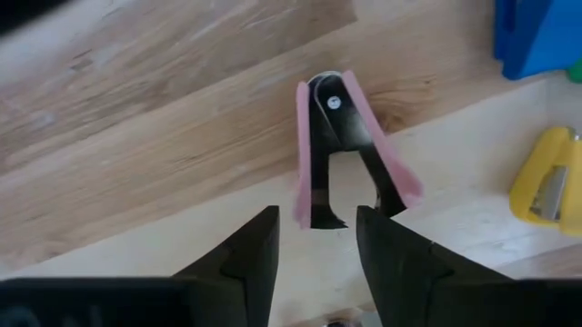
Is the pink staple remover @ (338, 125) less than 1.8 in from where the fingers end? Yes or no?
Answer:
yes
